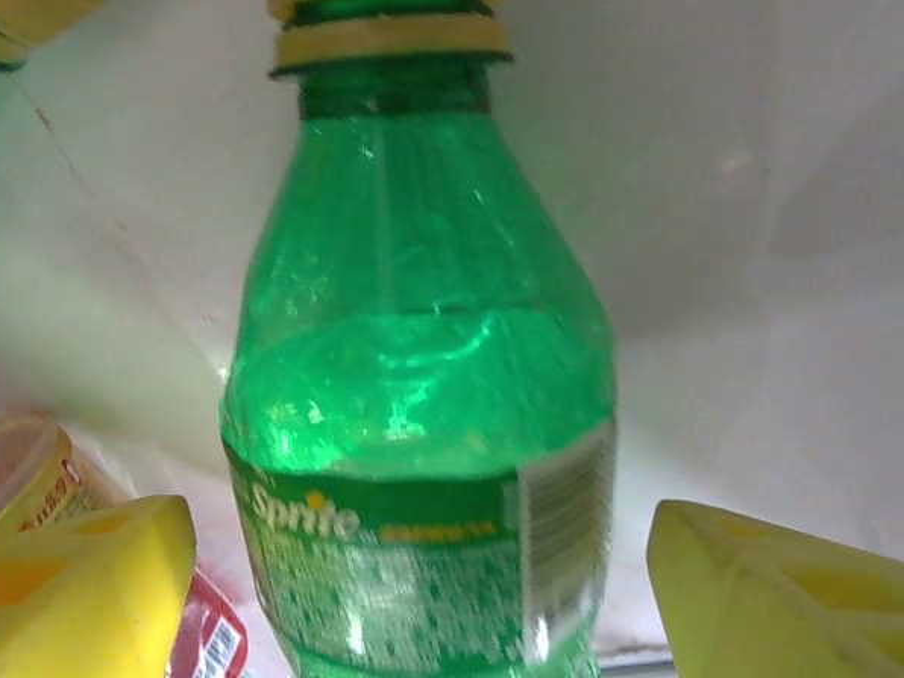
| jaw alignment to the green bottle seen at (416, 416) (millimetres; use signs: + is right and up) | (-1, 32) |
| the yellow cap seen at (2, 2) depth along approach from the gripper tips (millimetres) | 17 |
| side offset from the fingertips to the yellow cap seen at (2, 2) (millimetres; positive means right) | -55 |
| the yellow cap seen at (2, 2) vertical offset from gripper line, gripper frame (millimetres; use signs: + is up) | 74 |
